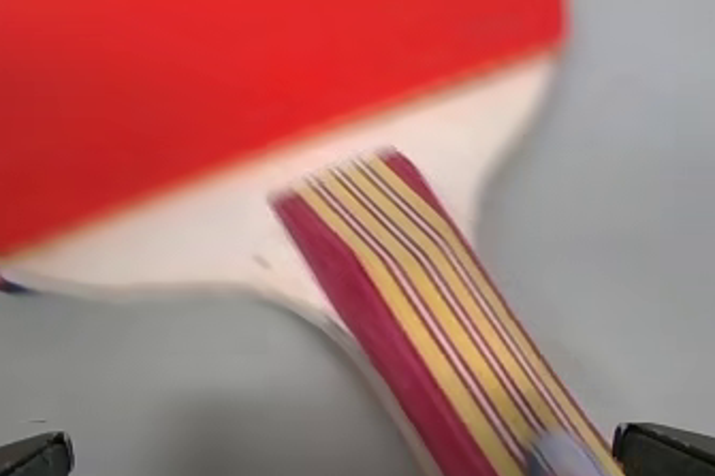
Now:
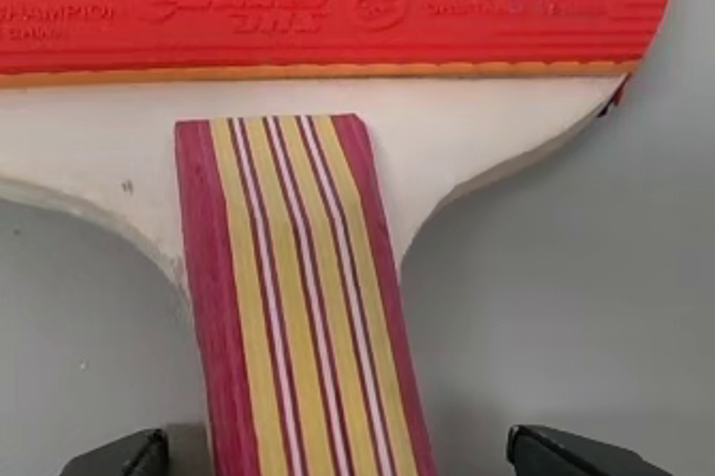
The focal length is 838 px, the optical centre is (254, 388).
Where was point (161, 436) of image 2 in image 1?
on the gripper
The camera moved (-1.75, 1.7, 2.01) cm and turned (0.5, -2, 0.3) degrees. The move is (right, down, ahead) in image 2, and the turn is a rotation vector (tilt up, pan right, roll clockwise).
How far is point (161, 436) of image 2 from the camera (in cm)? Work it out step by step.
Same point in image 1: it moves with the camera, so can't triangulate
Depth by eye ~ 10.3 cm
